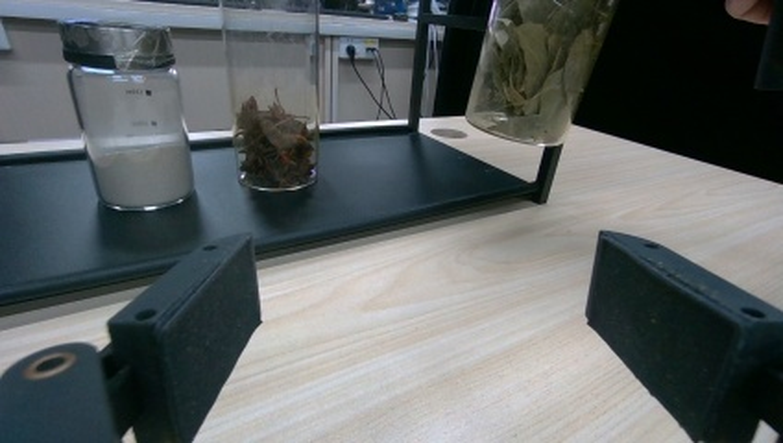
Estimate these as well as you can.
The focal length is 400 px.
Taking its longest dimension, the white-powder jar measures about 0.106 m.
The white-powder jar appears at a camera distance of 0.228 m.
